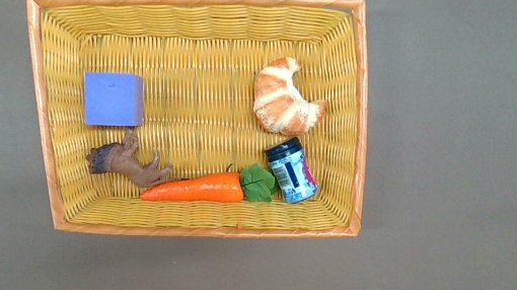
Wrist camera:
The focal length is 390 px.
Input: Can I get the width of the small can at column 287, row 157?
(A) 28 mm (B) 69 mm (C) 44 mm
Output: (C) 44 mm
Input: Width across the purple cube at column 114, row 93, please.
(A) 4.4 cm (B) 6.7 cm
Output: (B) 6.7 cm
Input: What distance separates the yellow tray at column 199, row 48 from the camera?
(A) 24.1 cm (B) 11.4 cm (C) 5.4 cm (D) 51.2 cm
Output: (D) 51.2 cm
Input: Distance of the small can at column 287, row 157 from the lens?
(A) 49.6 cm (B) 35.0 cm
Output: (A) 49.6 cm
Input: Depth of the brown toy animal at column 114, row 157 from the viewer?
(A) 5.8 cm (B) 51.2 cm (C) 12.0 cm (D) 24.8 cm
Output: (B) 51.2 cm
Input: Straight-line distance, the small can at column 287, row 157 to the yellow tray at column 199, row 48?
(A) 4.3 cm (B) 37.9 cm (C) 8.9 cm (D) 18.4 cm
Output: (D) 18.4 cm
